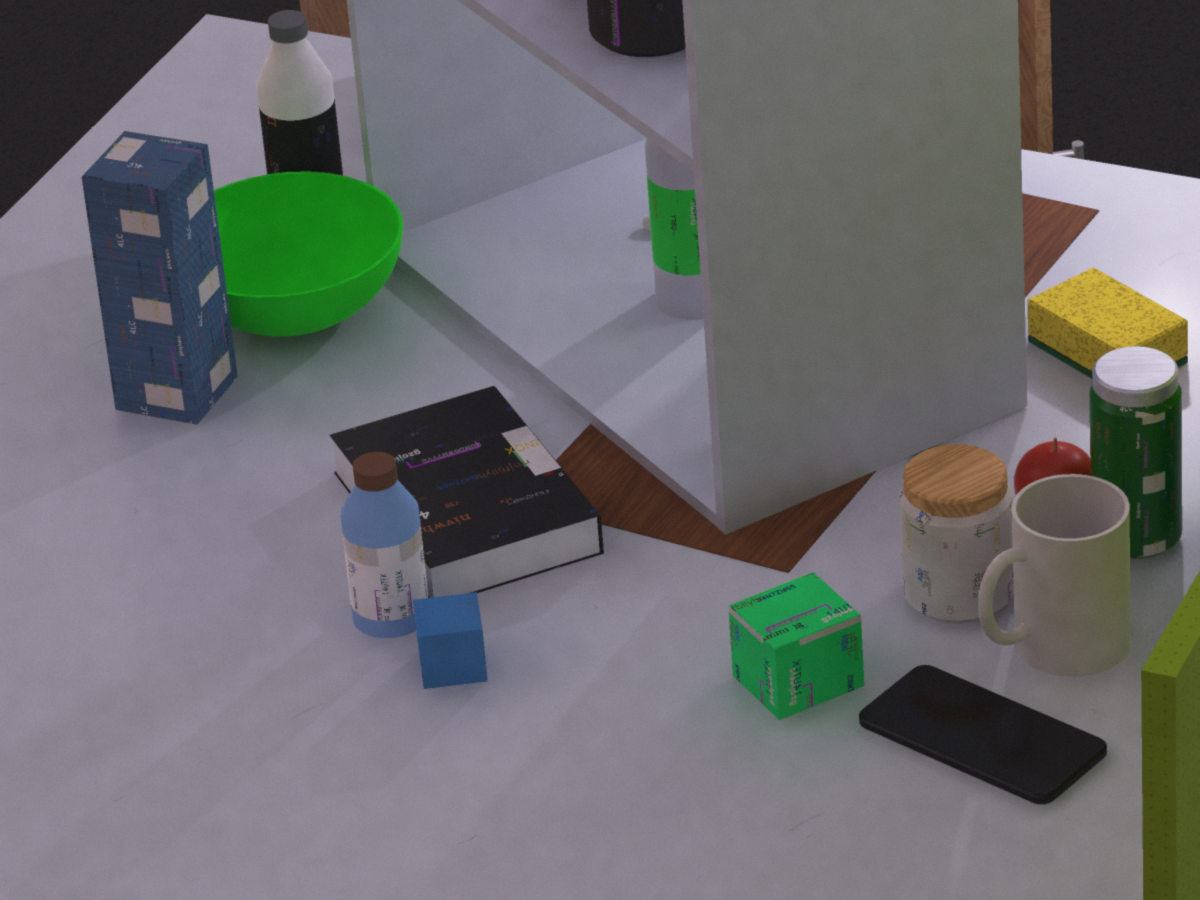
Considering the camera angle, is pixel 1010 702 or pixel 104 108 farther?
pixel 104 108

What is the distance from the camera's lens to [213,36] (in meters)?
4.242

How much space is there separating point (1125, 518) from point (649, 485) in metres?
0.418

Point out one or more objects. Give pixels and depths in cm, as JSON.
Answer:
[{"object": "cube", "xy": [450, 640], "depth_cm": 342.7}, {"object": "book", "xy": [479, 492], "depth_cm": 358.2}]

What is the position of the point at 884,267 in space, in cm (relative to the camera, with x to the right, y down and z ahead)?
(20.2, -12.9, 354.2)

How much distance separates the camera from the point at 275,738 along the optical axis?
3412 millimetres

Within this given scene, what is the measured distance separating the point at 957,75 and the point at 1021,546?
35.2cm

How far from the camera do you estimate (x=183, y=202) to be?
144.02 inches

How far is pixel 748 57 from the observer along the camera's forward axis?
3383mm

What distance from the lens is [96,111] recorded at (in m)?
5.880

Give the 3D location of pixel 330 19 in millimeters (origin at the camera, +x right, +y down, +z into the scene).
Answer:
(-249, -397, 4604)

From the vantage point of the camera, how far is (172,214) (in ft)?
11.957

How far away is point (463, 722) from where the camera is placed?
341.2 centimetres

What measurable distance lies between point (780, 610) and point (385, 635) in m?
0.294

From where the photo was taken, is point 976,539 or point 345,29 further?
point 345,29

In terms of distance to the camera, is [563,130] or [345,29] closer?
[563,130]

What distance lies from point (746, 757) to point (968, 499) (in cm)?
23.7

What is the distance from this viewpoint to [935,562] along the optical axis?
3439mm
